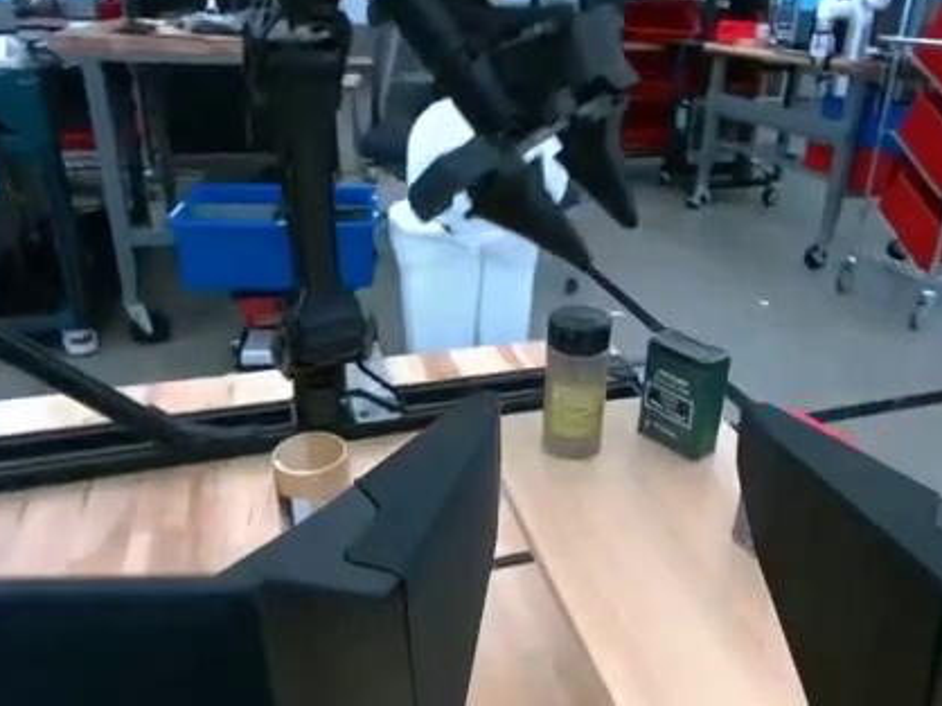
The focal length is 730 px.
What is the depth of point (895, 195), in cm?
317.5
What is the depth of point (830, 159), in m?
3.65
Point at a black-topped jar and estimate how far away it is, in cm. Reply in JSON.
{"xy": [580, 323], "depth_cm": 50.4}
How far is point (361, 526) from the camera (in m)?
0.07
